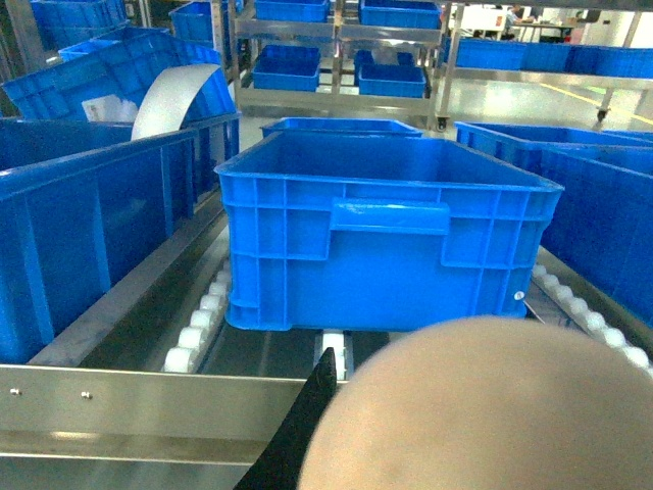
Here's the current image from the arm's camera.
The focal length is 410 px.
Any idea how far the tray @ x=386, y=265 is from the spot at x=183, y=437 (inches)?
9.0

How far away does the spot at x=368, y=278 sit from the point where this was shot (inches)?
15.2

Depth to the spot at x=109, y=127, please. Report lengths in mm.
703

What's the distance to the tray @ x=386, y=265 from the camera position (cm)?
38.2

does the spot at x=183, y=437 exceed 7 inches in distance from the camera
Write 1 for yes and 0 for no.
1

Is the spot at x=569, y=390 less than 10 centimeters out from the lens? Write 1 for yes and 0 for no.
1

